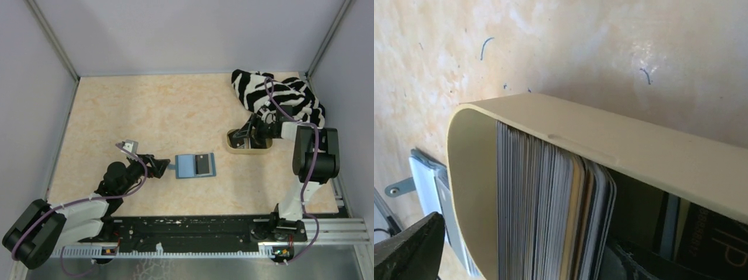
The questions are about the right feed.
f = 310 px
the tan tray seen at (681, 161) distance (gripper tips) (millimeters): 87
